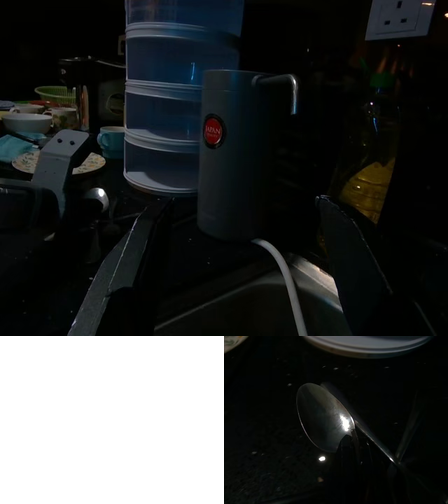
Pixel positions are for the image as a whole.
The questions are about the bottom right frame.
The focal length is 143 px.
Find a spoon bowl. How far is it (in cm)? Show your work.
Pixel: (322, 416)
Edge pixels: (304, 432), (337, 400)
Size in pixels = √((337 − 304)² + (432 − 400)²) = 46 px
True size ≈ 3.9 cm
Depth = focal length × true size / size in pixels = 143 × 3.9 / 46 = 12.1 cm
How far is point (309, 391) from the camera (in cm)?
12.2
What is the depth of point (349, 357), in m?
0.202
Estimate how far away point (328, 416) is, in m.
0.116
